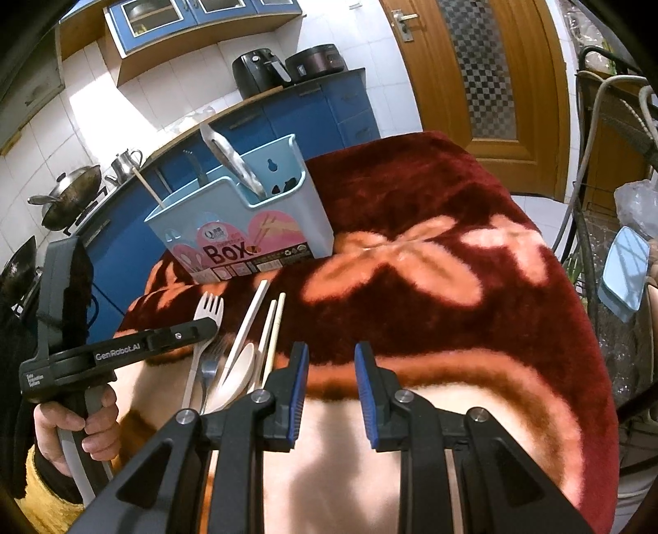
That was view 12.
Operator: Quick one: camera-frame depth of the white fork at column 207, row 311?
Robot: 8.6 inches
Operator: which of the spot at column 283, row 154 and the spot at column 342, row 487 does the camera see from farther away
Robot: the spot at column 283, row 154
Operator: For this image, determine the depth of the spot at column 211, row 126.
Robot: 25.8 inches
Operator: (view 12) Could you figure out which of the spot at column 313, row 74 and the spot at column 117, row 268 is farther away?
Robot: the spot at column 313, row 74
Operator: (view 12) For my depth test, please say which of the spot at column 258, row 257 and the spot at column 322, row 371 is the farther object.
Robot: the spot at column 258, row 257
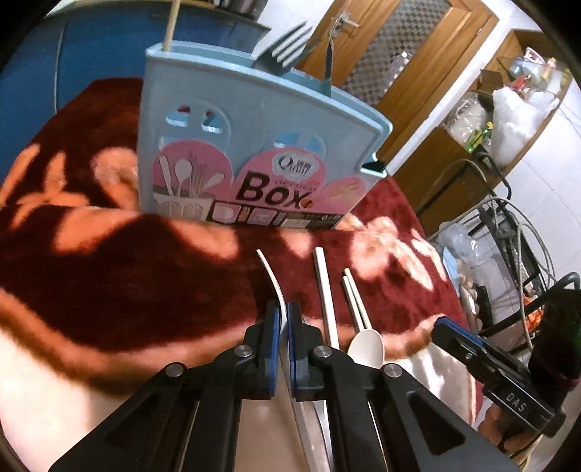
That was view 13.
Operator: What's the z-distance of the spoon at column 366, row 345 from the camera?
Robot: 5.4 inches
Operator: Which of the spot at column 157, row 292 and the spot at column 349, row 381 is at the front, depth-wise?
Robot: the spot at column 349, row 381
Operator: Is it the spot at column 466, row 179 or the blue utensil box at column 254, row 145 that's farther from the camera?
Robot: the spot at column 466, row 179
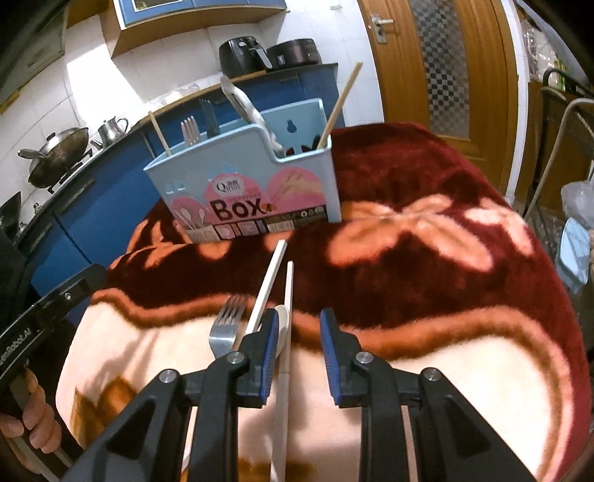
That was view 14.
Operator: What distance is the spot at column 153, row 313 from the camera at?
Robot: 7.5 inches
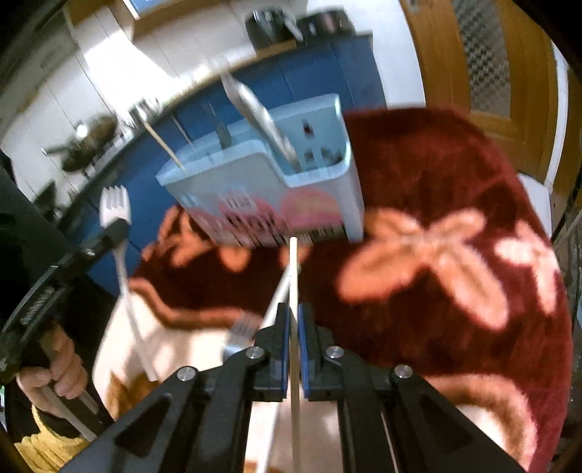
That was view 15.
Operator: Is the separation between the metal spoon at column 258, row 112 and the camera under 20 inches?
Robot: yes
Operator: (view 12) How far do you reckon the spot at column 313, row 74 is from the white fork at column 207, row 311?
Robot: 54.7 inches
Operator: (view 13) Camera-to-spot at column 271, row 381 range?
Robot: 2.6 inches
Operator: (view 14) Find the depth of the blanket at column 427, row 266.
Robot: 5.9 inches
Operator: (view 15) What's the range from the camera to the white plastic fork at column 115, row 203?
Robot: 5.7 inches
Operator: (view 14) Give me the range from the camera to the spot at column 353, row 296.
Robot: 6.0 inches
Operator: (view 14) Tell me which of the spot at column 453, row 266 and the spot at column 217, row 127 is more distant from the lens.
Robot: the spot at column 217, row 127
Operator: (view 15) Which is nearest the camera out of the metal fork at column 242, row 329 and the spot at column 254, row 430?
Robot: the spot at column 254, row 430
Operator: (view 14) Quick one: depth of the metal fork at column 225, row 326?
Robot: 6.2 inches
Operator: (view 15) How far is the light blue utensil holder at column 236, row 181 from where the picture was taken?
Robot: 6.9 inches
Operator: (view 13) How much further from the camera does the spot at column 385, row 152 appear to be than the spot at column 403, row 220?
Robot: 38.3 inches
